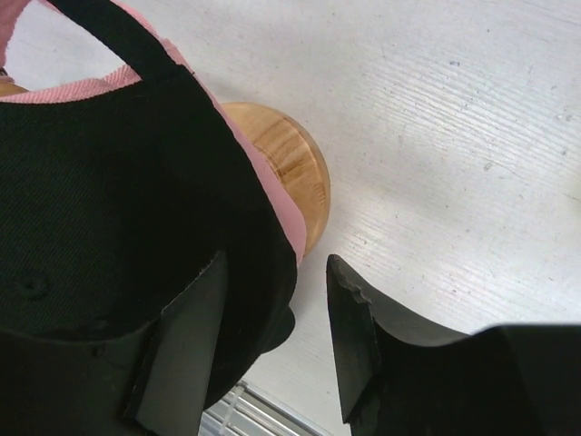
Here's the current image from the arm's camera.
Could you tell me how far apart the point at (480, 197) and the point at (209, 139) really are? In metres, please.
Close to 0.214 m.
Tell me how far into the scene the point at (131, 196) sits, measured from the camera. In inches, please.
Roughly 4.7 in.
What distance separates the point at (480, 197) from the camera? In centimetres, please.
26.0 cm from the camera.
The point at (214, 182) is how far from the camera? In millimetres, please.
Around 135 mm.
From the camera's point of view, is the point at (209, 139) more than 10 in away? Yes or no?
no
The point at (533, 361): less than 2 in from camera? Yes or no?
yes
